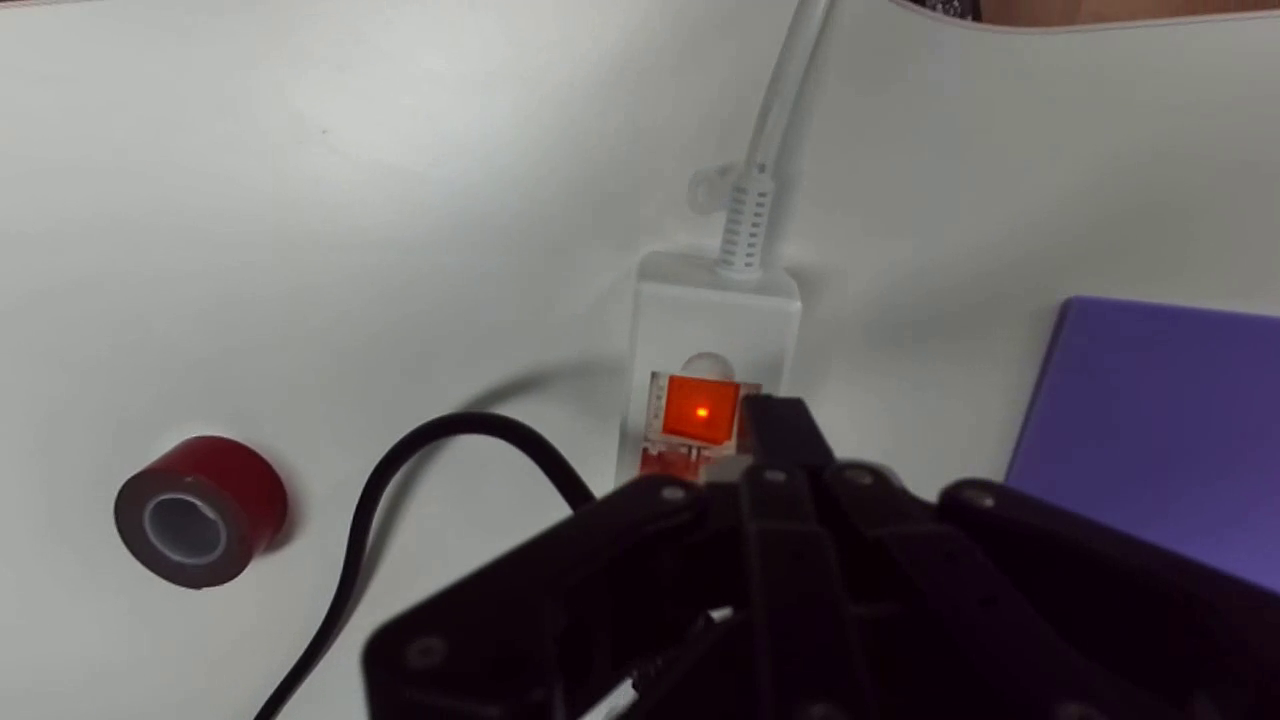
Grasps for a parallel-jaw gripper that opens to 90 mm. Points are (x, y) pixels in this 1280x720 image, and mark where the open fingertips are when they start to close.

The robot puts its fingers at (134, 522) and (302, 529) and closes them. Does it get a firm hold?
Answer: Yes

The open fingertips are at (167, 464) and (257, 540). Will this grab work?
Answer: No

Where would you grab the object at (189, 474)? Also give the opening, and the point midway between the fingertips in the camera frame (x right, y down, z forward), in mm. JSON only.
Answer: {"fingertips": [[136, 435], [285, 566]], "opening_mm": 73, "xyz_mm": [-166, 54, 282]}

